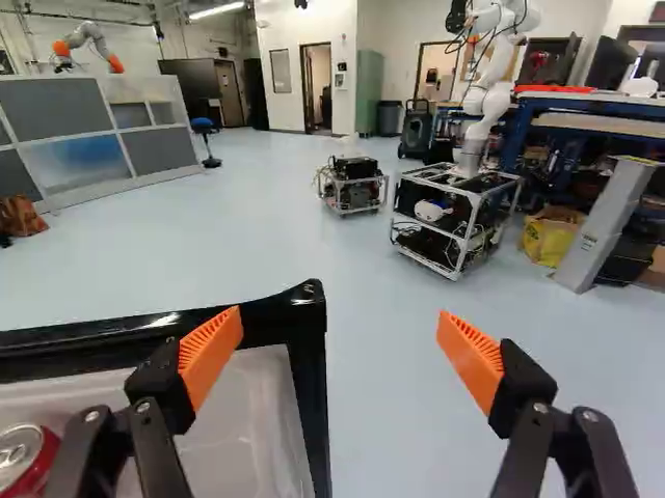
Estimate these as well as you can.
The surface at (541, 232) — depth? Around 165.3 centimetres.
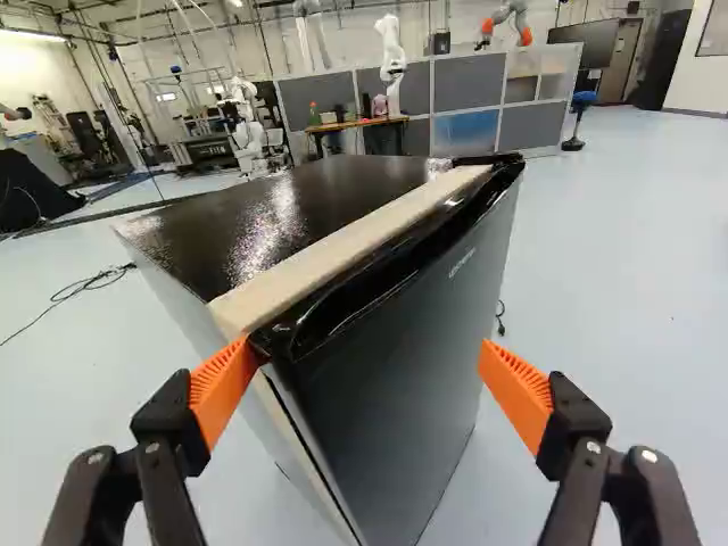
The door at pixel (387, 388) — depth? Around 26.7 centimetres.
